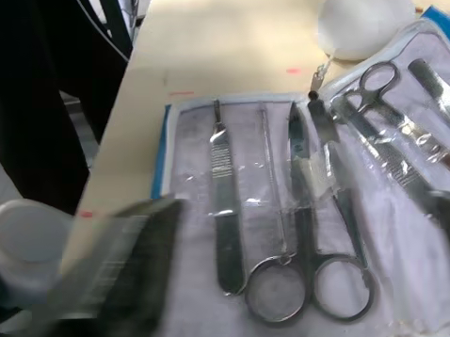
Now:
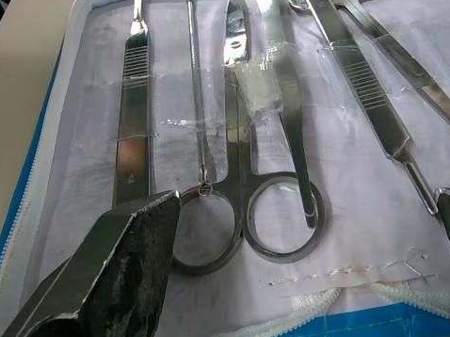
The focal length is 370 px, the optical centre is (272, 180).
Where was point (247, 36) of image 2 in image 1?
[305, 140]
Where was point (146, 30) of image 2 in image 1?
[225, 131]
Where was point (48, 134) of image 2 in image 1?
hidden
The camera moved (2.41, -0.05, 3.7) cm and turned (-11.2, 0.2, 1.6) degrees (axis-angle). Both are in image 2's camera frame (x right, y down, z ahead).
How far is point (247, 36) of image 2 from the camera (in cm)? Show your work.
Same point in image 1: (305, 140)
Lens distortion: small
With the camera's turn undone = (305, 140) rotated by (11.2, -0.2, -1.6) degrees = (303, 63)
Parallax in x = 303 - 247 = 56 px
Pixels from centre = 303 - 272 = 31 px
Depth = (focal length × move right - pixels from centre × move ahead) / parallax = (370 × 2.41 - 31 × 3.7) / 56 = (891.7 - 114.7) / 56 = 777 / 56 = 13.9 cm
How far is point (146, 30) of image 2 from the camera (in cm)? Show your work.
Same point in image 1: (225, 131)
Lens distortion: small
With the camera's turn undone = (225, 131) rotated by (11.2, -0.2, -1.6) degrees = (219, 56)
Parallax in x = 219 - 146 = 73 px
Pixels from centre = 219 - 272 = -53 px
Depth = (focal length × move right - pixels from centre × move ahead) / parallax = (370 × 2.41 - (-53) × 3.7) / 73 = (891.7 - (-196.1)) / 73 = 1087.8 / 73 = 14.9 cm
